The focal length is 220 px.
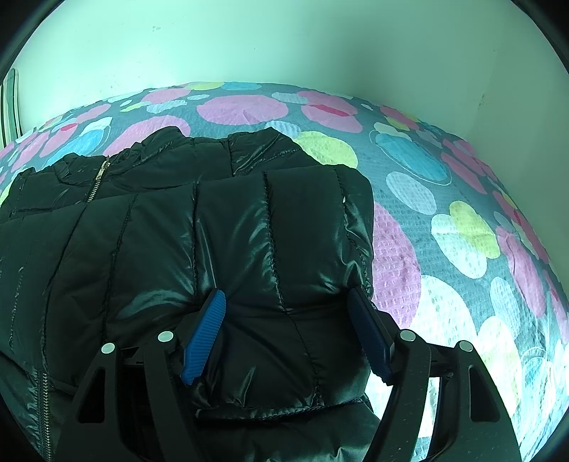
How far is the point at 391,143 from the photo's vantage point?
32.5cm

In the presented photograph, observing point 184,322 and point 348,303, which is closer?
point 184,322

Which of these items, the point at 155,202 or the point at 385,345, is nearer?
the point at 385,345

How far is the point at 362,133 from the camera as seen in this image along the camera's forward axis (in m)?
0.32

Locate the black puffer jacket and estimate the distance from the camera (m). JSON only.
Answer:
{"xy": [178, 227], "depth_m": 0.119}

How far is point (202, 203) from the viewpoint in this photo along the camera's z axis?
0.13 m

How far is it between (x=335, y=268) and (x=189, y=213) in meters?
0.09

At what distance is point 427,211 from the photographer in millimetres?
212

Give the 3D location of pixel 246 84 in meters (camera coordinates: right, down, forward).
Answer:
(-0.101, -0.381, 0.435)

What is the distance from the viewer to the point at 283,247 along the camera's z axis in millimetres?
120

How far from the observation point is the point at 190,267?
0.364 feet

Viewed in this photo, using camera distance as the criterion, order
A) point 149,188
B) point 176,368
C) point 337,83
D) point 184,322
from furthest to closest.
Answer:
point 337,83, point 149,188, point 184,322, point 176,368

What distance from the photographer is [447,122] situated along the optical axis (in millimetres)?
563

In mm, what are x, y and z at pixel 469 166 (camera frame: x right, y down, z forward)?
(467, -183, 393)

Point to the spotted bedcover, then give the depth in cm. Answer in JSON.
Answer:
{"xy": [445, 227], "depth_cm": 19.8}

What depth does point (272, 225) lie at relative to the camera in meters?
0.12

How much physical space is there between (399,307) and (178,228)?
15.4 cm

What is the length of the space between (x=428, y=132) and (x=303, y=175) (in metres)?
0.57

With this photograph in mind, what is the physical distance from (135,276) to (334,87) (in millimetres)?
630
